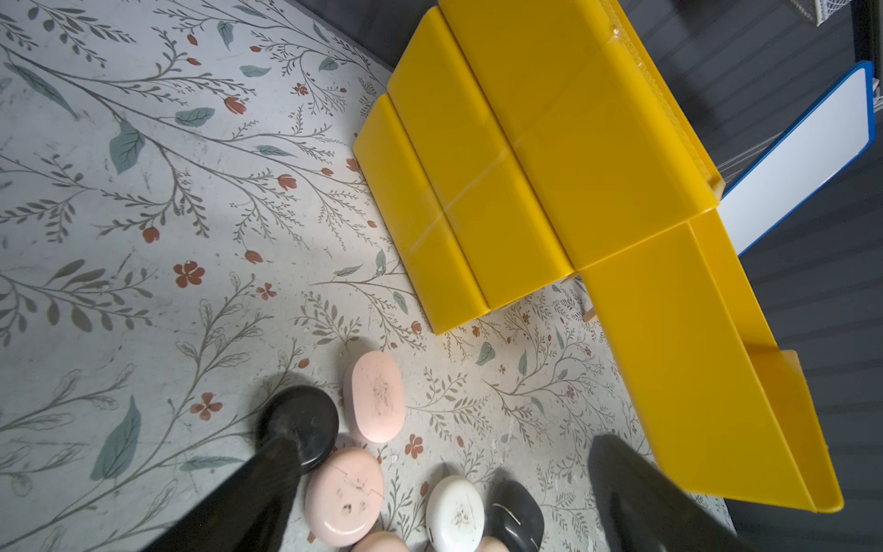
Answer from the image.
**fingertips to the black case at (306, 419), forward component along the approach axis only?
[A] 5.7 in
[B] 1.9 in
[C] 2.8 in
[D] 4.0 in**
C

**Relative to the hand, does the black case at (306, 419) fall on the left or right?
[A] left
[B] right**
A

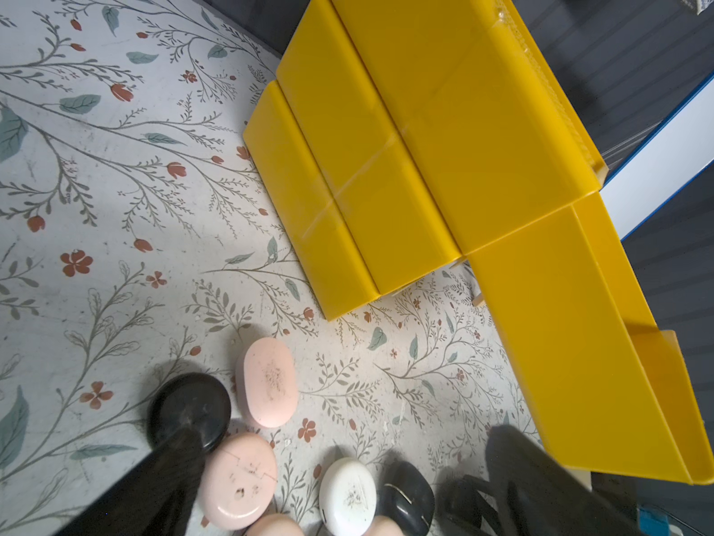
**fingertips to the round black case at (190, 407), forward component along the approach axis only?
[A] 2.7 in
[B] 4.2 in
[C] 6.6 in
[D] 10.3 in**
A

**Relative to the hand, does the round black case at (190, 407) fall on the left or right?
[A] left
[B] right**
A

